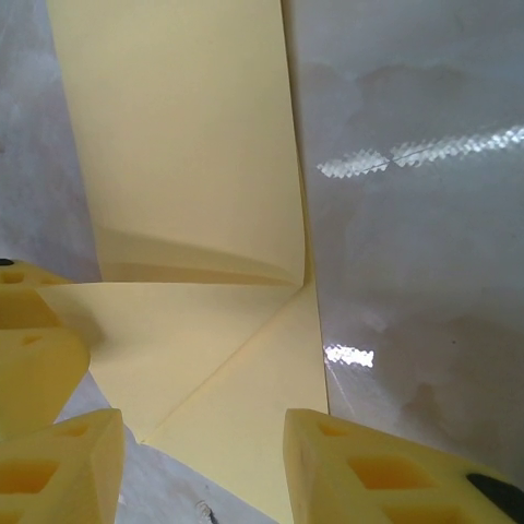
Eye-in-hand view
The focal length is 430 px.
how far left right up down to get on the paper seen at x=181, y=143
left: 0.6 cm, up: 5.1 cm
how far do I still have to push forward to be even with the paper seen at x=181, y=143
5.5 cm
